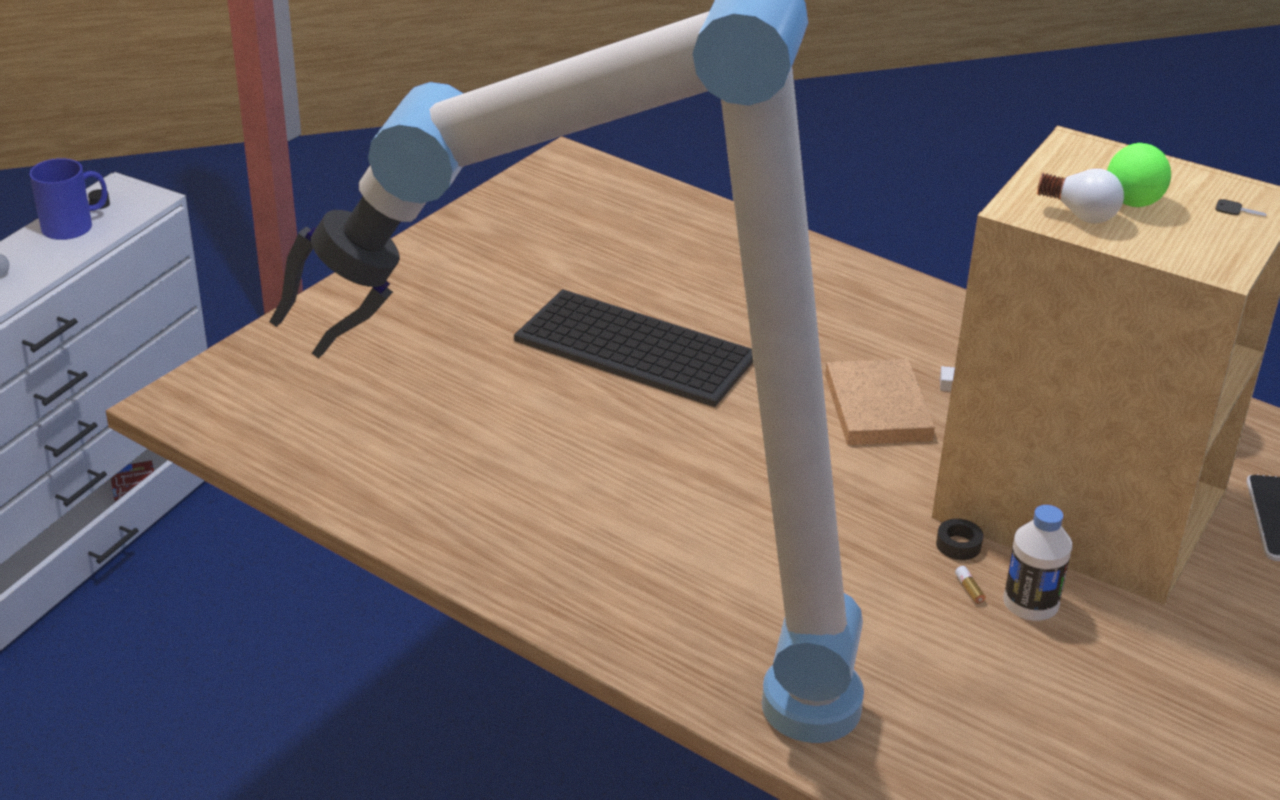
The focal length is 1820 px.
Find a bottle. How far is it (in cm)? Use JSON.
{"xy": [1038, 566], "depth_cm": 197.8}
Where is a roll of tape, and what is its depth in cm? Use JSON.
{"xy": [957, 547], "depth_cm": 209.2}
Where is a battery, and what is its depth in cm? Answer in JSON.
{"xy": [970, 585], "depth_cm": 204.8}
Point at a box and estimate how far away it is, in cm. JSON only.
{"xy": [879, 402], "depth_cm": 230.8}
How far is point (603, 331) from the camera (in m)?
2.44
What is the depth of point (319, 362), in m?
2.39
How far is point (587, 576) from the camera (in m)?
2.06
